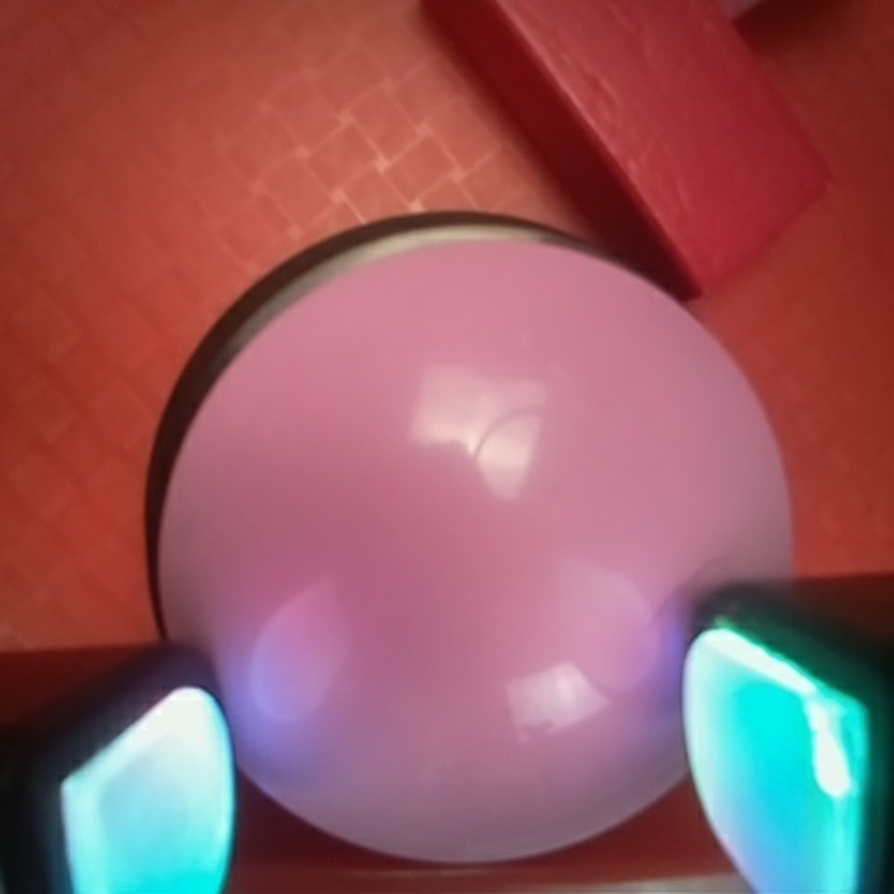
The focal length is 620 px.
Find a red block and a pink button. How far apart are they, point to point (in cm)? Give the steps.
Red block: at (639, 120), depth ≈ 7.9 cm
Pink button: at (470, 559), depth ≈ 6.1 cm
Difference across the image ≈ 5.9 cm
Depth difference = 7.9 − 6.1 = 1.8 cm
Distance = √(difference across the image² + depth difference²) = √(5.9² + 1.8²) = 6.2 cm
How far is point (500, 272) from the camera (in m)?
0.061
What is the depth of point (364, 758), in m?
0.063
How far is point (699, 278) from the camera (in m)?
0.083
